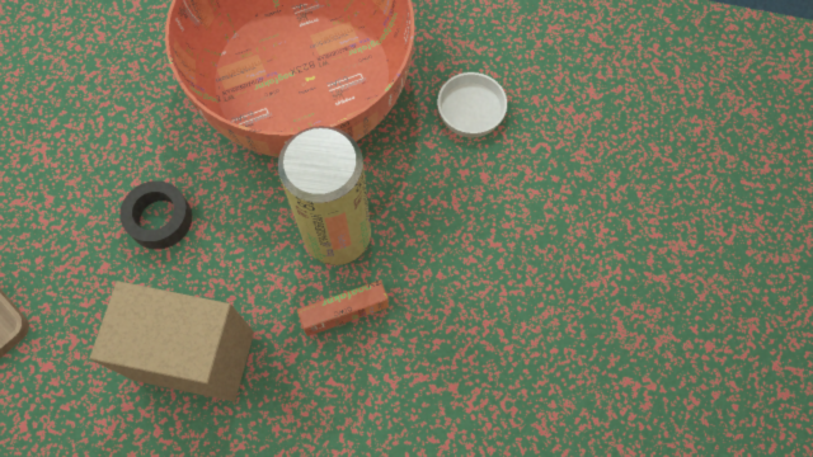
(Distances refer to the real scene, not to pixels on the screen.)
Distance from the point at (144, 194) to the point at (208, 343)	16.5 centimeters
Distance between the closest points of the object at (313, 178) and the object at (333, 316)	2.7 centimeters
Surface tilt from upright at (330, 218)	0°
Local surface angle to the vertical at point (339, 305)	90°
